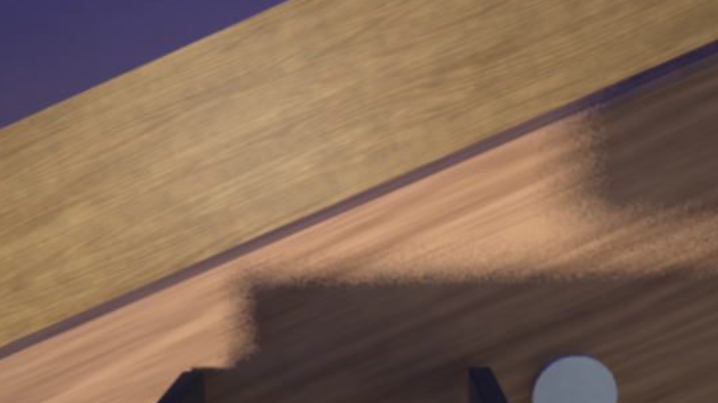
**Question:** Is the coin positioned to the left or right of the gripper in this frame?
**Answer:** Right.

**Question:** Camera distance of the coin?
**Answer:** Around 3.8 inches.

